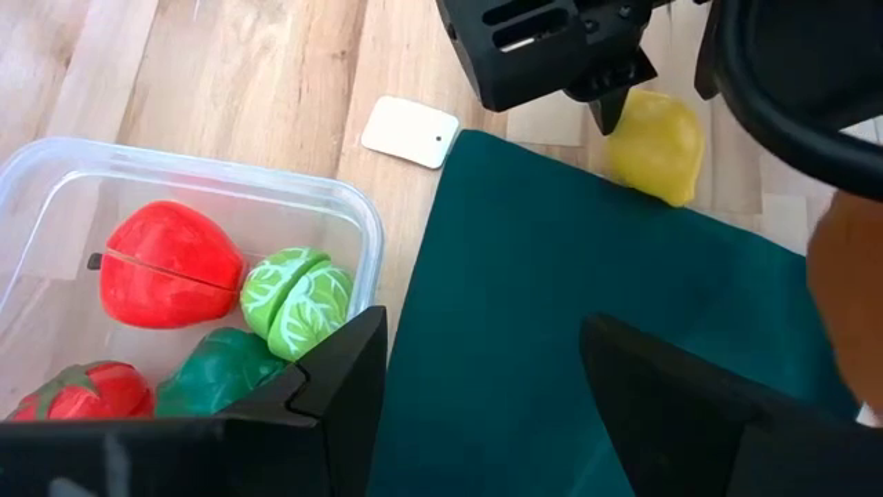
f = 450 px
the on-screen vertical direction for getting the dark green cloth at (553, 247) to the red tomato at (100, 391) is down
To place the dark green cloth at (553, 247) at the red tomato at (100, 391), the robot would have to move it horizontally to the left in the image.
